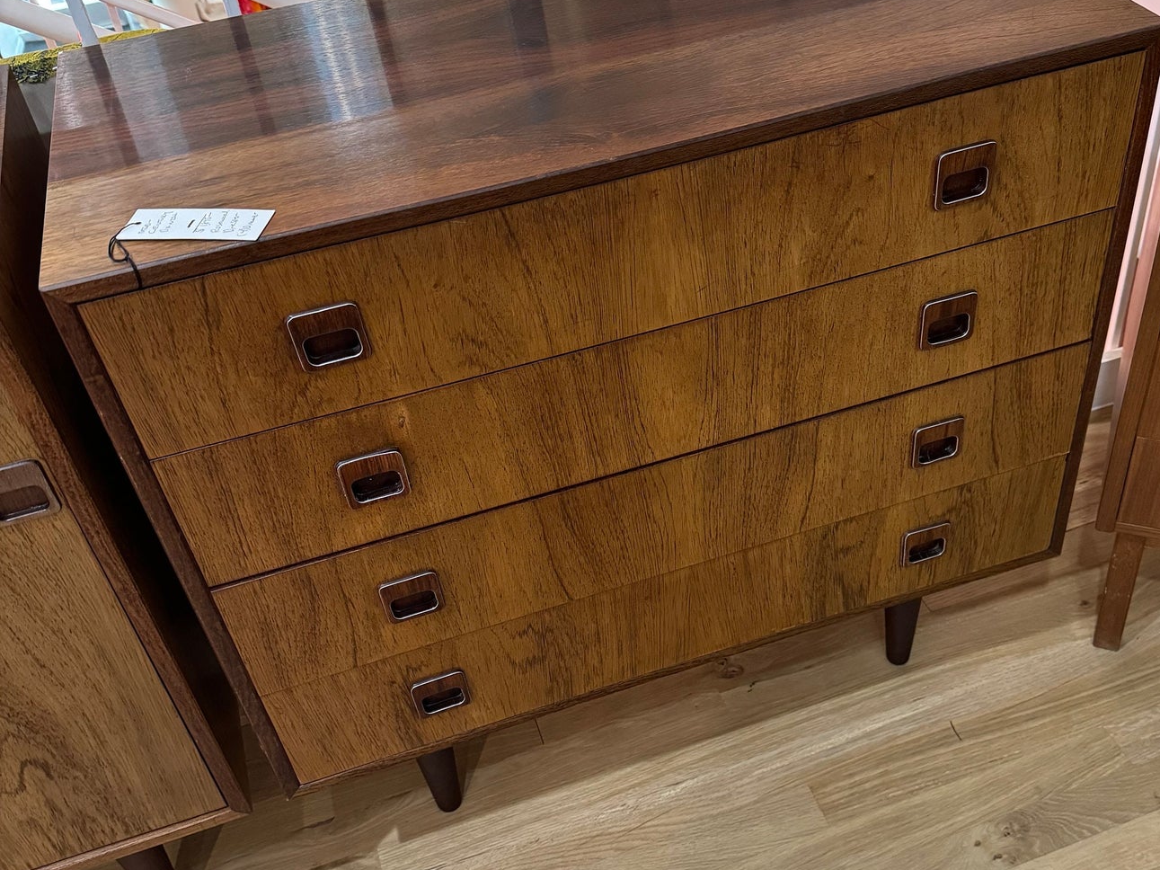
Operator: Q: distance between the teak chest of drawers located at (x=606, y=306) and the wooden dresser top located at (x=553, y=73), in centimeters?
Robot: 19.1 centimeters
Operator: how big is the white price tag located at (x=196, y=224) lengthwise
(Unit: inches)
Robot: 4.1 inches
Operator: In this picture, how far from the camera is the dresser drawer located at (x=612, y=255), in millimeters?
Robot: 1289 millimeters
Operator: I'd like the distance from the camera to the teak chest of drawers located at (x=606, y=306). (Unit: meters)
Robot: 1.315 meters
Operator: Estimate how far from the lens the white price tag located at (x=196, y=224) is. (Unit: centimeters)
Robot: 119.1 centimeters
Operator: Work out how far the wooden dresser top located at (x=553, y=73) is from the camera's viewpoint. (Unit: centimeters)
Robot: 134.1 centimeters
